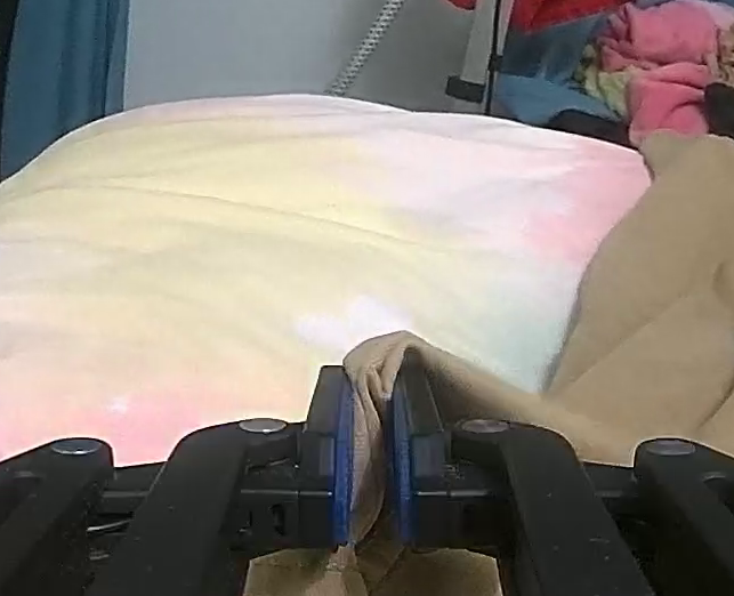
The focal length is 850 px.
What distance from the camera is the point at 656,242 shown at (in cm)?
43.2

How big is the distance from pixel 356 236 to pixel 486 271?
6.6cm

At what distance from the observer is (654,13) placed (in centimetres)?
131.5

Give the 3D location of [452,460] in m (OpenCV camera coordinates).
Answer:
(0.011, 0.022, 0.111)

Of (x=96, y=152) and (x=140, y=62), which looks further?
(x=140, y=62)

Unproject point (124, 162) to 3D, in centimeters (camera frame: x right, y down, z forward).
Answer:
(-13.6, -7.4, 46.1)

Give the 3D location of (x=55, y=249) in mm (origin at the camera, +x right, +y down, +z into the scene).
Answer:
(-145, -20, 380)

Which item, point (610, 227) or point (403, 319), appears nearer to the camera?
point (403, 319)

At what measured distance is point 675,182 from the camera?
0.489m

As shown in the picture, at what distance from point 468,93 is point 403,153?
66.4 cm

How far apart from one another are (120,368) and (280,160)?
0.199 meters

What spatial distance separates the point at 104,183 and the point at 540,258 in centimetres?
23.4

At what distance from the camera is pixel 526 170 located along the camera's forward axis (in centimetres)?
51.4

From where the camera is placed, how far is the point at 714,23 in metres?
1.337

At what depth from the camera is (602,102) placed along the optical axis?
1.322m

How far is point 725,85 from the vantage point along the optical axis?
1.218m

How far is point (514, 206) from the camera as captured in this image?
0.478 metres

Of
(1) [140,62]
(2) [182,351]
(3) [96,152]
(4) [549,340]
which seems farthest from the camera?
(1) [140,62]

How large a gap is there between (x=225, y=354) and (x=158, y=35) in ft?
4.750

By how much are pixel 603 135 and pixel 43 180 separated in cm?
100.0

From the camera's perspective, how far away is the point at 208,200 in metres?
0.428

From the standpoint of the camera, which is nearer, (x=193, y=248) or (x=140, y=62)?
(x=193, y=248)

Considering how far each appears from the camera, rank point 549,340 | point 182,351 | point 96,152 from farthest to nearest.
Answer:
1. point 96,152
2. point 549,340
3. point 182,351
